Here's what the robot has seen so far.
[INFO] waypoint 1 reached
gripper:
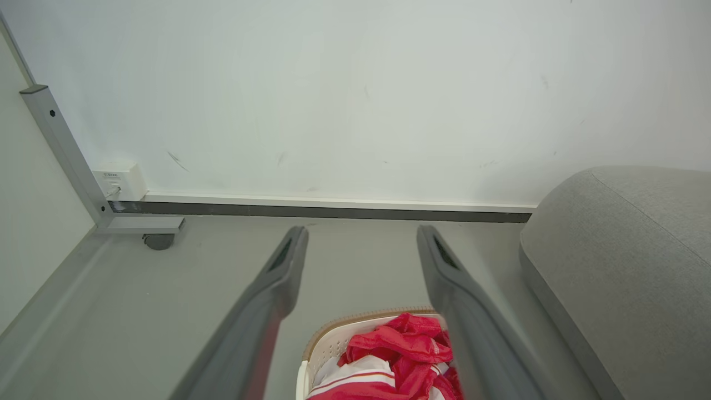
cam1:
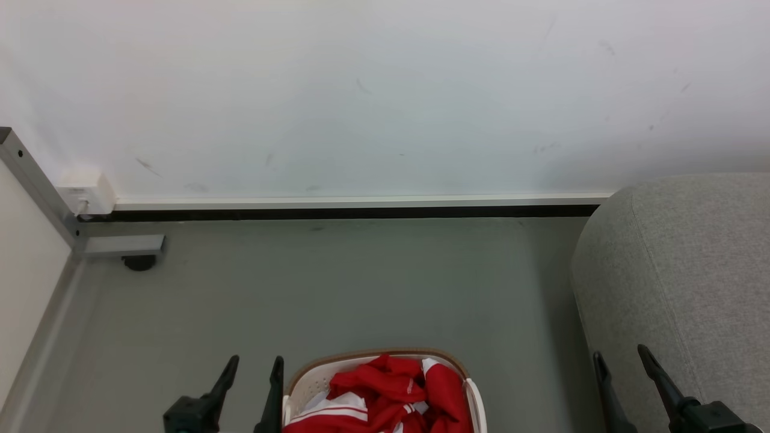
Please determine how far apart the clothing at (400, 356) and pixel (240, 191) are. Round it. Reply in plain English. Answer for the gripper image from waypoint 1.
Approximately 60 centimetres.
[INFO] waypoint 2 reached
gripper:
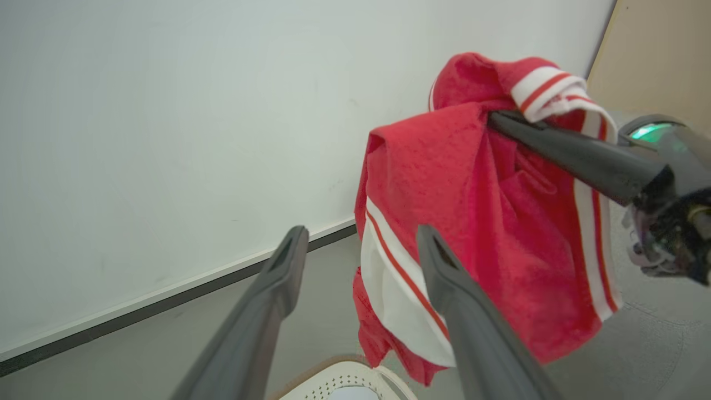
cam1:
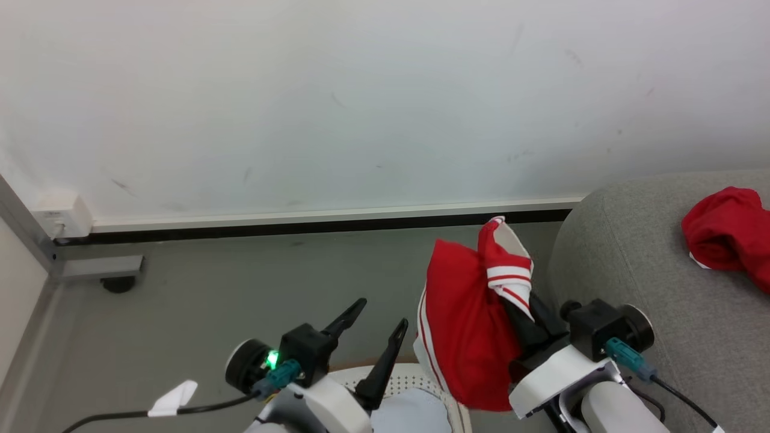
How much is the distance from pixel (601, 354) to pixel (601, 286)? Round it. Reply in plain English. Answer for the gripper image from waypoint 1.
Looks like 12 centimetres.
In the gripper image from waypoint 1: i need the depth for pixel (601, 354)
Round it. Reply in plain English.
Somewhere near 45 centimetres.
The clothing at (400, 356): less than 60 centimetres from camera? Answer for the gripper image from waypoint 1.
yes
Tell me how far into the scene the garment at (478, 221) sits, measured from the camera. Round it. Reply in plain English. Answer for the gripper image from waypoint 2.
16 centimetres from the camera.
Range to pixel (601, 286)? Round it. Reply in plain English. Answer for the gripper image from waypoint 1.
That's 45 centimetres.
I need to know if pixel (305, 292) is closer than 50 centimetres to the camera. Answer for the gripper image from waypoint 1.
no
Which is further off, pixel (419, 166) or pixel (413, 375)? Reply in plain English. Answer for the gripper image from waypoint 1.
I think pixel (419, 166).
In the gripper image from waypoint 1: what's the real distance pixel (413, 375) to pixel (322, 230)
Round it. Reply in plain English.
49 centimetres
